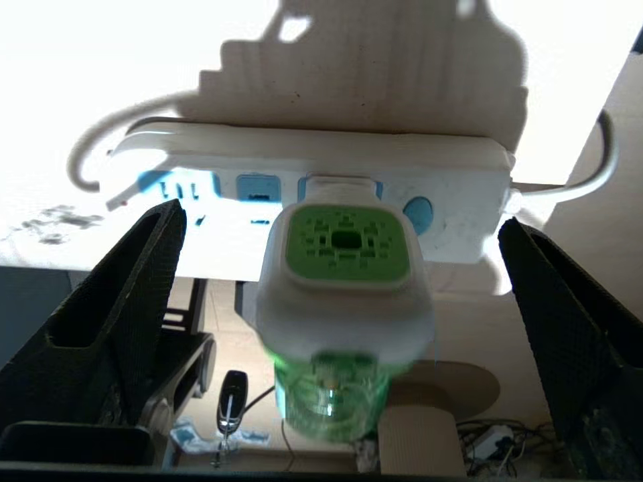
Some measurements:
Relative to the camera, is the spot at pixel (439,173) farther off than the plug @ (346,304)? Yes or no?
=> yes
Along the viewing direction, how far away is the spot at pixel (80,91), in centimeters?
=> I'd say 18.4 centimeters.
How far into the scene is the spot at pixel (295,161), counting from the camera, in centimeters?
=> Somewhere near 18.0 centimeters.
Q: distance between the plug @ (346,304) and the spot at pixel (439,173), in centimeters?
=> Just about 8.8 centimeters.
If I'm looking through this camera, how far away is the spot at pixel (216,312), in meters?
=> 1.387 meters, roughly.
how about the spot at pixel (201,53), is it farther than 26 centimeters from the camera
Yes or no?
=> no
